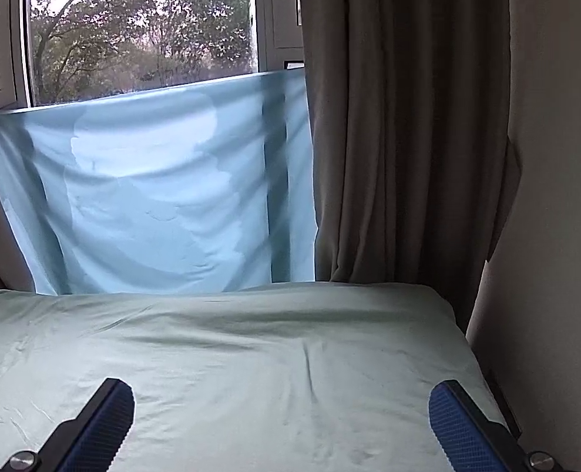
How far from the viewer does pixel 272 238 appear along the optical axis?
122.1 centimetres

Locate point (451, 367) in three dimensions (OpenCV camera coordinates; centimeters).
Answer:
(37.5, 29.2, 73.2)

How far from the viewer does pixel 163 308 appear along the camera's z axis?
904mm

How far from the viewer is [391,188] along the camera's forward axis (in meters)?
0.938

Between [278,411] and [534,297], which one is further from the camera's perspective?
[534,297]

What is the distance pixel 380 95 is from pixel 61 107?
3.236 ft

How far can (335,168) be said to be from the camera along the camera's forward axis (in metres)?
0.892

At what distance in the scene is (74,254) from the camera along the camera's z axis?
3.989 feet

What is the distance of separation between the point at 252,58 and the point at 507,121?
0.746 m

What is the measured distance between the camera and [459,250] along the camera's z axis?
1029 millimetres

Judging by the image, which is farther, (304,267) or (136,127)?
(304,267)

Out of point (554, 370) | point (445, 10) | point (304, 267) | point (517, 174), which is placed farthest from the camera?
point (304, 267)

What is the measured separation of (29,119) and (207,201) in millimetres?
729

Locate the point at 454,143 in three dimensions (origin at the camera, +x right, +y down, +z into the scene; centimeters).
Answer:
(44.8, -26.4, 89.7)

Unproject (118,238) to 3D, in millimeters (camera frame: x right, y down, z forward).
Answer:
(-623, -1, 1211)

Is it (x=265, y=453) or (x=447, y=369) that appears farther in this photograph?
(x=447, y=369)

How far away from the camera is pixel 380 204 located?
0.949 meters

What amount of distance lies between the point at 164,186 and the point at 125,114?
27.5cm

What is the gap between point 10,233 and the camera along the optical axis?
3.476 ft

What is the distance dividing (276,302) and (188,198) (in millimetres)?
487

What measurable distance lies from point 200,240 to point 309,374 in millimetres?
666

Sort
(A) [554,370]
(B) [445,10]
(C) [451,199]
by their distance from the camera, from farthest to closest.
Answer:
(C) [451,199]
(B) [445,10]
(A) [554,370]

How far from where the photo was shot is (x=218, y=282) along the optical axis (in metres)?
1.303
